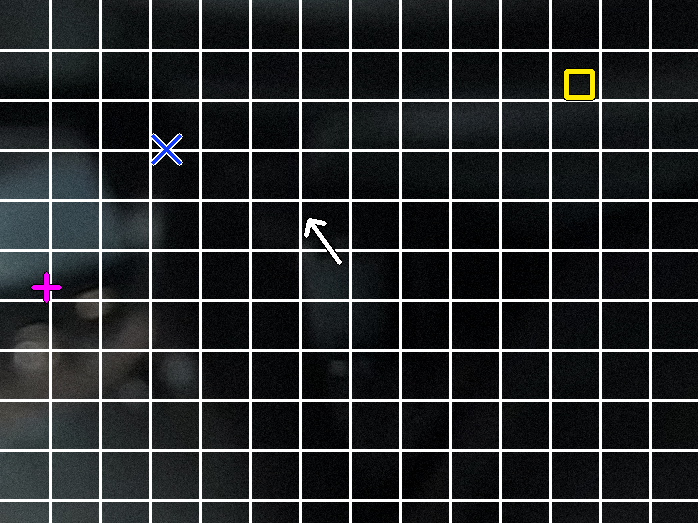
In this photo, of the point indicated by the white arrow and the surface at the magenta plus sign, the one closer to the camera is the surface at the magenta plus sign.
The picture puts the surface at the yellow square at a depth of 76 mm.
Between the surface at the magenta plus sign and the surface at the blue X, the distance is 18 mm.
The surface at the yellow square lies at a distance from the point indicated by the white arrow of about 39 mm.
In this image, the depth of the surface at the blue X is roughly 78 mm.
